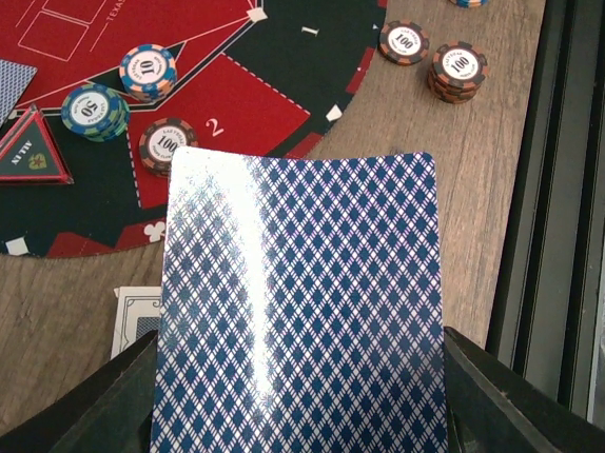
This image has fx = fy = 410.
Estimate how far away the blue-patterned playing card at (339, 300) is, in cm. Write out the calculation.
Actual span ≈ 5.6 cm
Opposite edges: (162, 300), (441, 300)
Span in pixels = 441 − 162 = 279 px
Depth = focal length × actual span / span in pixels = 410 × 5.6 / 279 = 8.2 cm
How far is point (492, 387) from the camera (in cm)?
6.3
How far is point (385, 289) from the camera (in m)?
0.08
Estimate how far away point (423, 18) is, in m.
0.33
